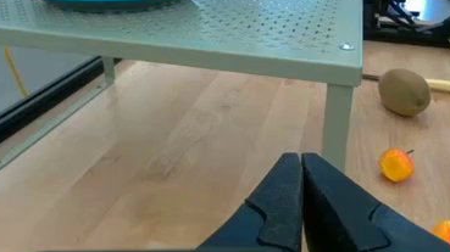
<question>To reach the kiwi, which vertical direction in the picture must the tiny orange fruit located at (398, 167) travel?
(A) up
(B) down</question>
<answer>(A) up</answer>
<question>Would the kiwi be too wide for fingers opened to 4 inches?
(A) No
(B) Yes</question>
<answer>(A) No</answer>
